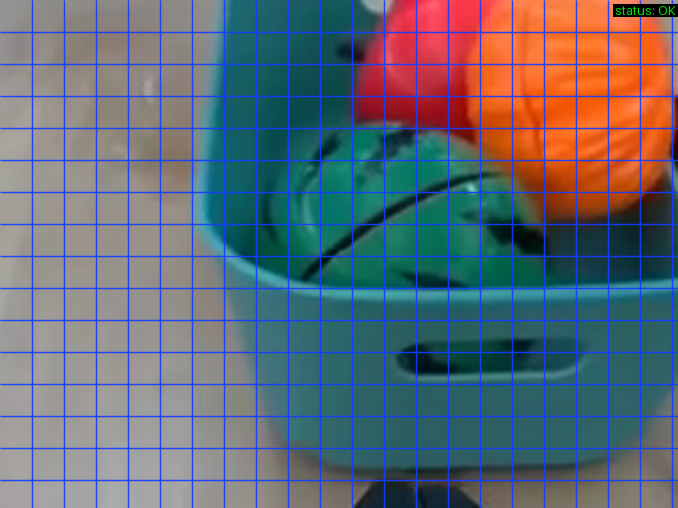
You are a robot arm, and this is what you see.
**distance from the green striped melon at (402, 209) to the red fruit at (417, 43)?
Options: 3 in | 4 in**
3 in

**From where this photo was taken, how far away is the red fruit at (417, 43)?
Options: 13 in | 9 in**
9 in

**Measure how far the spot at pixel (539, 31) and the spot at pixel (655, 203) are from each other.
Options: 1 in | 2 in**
2 in

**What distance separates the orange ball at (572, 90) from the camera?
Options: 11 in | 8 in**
8 in

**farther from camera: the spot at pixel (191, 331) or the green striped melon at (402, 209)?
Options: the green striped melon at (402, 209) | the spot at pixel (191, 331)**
the spot at pixel (191, 331)

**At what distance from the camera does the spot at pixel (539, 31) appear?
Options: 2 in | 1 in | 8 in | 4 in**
8 in

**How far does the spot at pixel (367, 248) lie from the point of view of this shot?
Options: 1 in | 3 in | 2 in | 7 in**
7 in

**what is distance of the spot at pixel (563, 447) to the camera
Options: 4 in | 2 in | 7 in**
7 in

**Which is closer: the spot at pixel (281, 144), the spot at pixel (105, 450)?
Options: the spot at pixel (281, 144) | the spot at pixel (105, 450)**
the spot at pixel (105, 450)

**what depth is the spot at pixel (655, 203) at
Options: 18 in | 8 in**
8 in

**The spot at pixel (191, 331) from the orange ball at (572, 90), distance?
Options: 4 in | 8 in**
4 in

